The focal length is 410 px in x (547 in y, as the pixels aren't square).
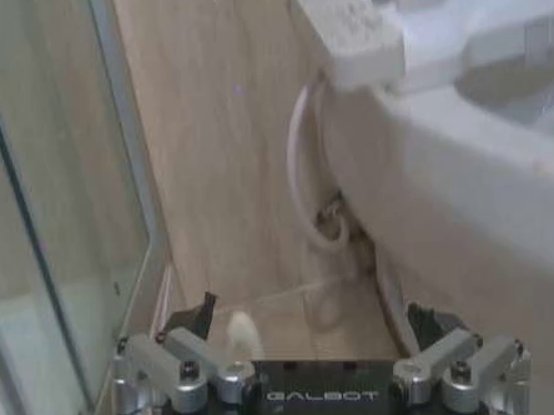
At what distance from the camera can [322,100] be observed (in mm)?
663

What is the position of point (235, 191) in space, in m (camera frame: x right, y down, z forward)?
(-0.084, -0.024, 0.805)

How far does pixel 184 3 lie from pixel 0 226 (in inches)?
17.76

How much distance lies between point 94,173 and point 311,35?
1.441ft

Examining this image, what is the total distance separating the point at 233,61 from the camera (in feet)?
2.49

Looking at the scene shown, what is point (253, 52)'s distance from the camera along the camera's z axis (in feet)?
2.49

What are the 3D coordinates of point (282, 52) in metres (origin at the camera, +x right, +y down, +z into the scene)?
(0.009, -0.219, 0.757)

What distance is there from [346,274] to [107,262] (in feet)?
1.61

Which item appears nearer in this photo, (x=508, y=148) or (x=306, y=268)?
(x=508, y=148)

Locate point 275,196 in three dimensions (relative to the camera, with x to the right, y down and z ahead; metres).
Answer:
(-0.005, -0.017, 0.822)

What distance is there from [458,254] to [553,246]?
100 mm

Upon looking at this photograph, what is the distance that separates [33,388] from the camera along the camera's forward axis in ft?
1.39

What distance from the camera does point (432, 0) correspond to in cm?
45.5

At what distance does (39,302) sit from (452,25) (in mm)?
512

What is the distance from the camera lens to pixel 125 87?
744 mm

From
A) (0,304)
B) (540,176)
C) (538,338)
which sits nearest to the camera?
(540,176)

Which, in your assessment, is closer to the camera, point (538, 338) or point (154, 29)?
point (538, 338)

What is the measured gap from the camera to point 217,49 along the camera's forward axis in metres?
0.75

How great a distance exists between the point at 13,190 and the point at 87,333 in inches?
7.78

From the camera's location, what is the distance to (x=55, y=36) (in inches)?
23.79

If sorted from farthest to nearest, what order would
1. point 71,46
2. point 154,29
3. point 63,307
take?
point 154,29, point 71,46, point 63,307

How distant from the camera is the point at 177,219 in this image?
0.81 metres
